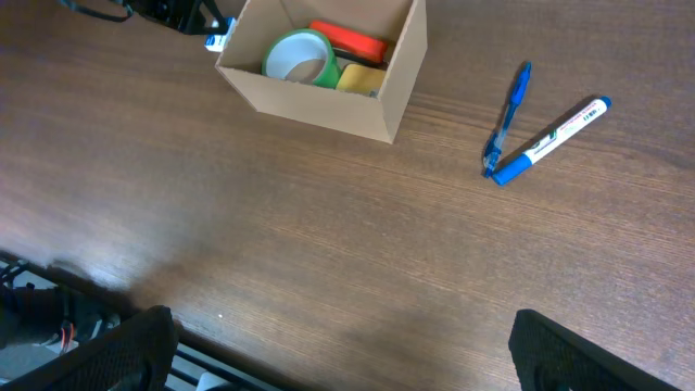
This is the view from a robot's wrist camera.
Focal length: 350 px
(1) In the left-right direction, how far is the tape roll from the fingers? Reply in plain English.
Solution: Relative to the jaws, the side-to-side position of the tape roll is 5.6 centimeters left.
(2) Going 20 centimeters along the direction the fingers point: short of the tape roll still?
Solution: Yep.
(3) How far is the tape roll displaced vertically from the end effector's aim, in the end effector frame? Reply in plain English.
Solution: In gripper coordinates, the vertical delta from the gripper's pointing axis to the tape roll is 5.6 centimeters up.
